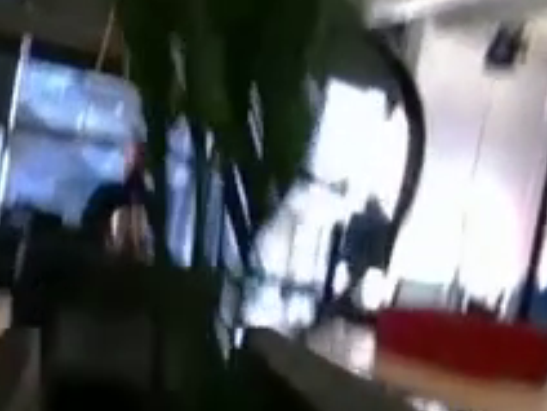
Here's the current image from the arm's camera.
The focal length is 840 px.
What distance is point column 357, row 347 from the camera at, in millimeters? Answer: 3460 mm
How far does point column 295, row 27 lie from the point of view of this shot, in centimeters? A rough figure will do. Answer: 11 cm
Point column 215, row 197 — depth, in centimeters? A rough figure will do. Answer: 11 cm
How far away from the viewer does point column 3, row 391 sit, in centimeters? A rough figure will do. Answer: 8 cm
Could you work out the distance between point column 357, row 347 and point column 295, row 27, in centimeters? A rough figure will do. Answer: 342 cm
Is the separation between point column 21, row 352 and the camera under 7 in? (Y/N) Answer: Y
